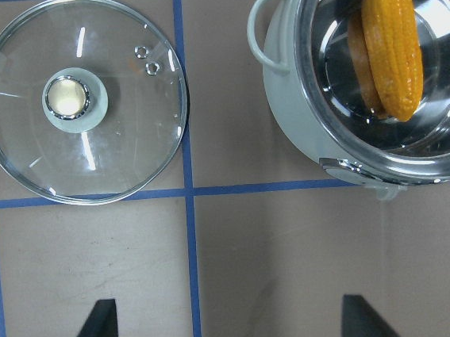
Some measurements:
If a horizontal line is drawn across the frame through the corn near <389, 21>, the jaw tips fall below it.
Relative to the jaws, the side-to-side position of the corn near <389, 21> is 16.9 cm right.
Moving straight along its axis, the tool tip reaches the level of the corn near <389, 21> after 20.5 cm.
